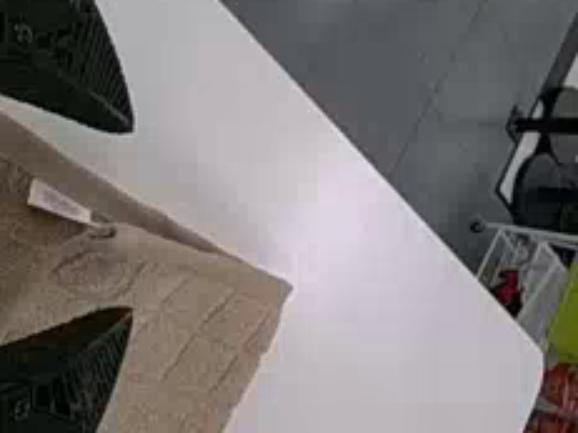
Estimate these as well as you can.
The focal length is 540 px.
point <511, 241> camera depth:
186 cm
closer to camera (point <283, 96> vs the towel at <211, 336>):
the towel at <211, 336>
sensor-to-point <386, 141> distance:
151 cm
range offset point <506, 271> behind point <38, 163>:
151 cm
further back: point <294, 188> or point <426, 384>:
point <426, 384>
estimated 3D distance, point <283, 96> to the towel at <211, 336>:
13 cm
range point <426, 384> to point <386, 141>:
117 cm
